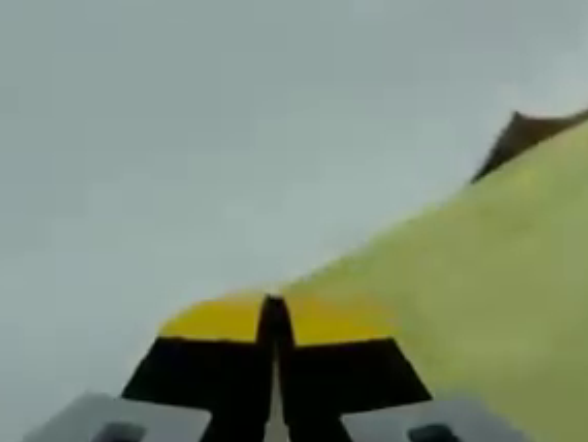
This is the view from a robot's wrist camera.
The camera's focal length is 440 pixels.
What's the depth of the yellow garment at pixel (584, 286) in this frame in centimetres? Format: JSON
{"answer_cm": 15.1}
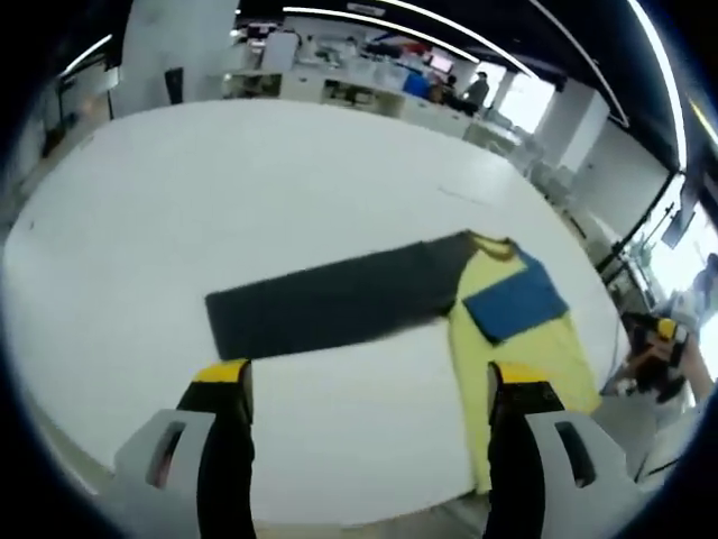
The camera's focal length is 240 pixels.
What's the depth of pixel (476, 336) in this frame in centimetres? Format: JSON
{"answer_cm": 29.4}
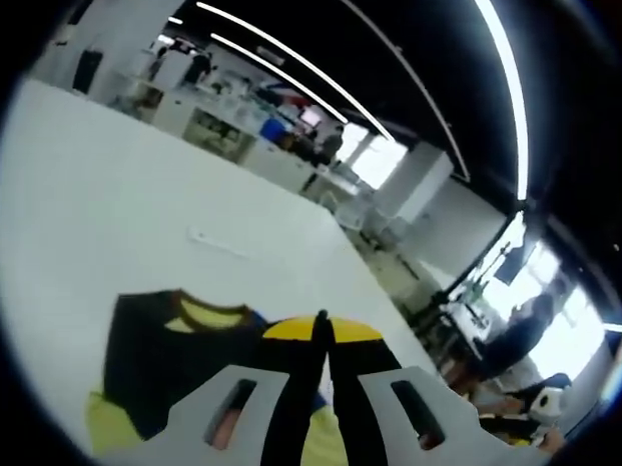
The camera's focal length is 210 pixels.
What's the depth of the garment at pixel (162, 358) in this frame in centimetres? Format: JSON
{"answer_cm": 18.8}
